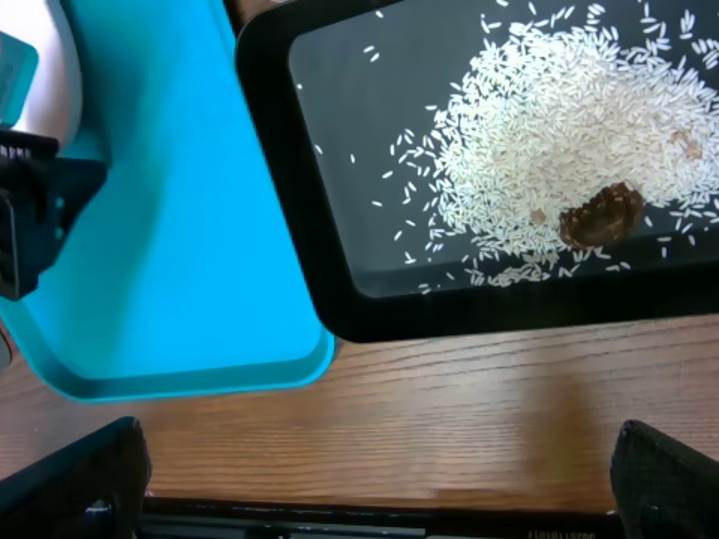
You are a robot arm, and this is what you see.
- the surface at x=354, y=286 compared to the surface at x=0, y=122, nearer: the surface at x=0, y=122
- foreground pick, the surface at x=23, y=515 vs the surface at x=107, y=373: the surface at x=23, y=515
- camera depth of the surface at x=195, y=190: 13 in
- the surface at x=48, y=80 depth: 12 in
